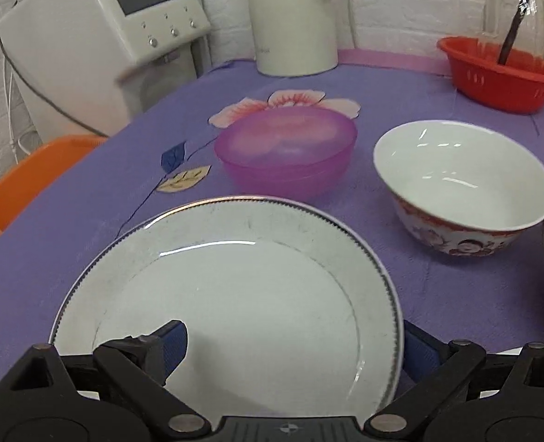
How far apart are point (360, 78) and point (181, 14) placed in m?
0.346

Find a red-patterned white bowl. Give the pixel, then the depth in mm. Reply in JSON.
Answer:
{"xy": [466, 188], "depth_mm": 210}

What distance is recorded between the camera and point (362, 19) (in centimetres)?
49.4

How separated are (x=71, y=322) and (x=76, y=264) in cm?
9.1

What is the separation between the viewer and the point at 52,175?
653 mm

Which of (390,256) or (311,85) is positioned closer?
(390,256)

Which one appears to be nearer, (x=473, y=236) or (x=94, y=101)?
(x=473, y=236)

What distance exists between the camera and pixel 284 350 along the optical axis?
0.139m

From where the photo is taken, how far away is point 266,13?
16.84 inches

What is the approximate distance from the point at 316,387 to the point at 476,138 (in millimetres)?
192

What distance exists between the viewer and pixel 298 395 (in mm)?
123

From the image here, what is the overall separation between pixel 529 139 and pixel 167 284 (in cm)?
36.3

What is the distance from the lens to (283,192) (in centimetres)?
21.9

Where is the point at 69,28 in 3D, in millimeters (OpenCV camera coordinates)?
(-350, -333, 449)

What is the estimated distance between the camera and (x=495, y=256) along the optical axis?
0.598 feet

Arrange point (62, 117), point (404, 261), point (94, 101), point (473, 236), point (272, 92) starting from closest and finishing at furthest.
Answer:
1. point (473, 236)
2. point (404, 261)
3. point (272, 92)
4. point (94, 101)
5. point (62, 117)

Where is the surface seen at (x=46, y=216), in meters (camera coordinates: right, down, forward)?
(-0.226, -0.008, 0.293)

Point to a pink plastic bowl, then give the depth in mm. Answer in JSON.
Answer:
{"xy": [288, 151], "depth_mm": 276}

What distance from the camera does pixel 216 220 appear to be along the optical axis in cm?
18.9
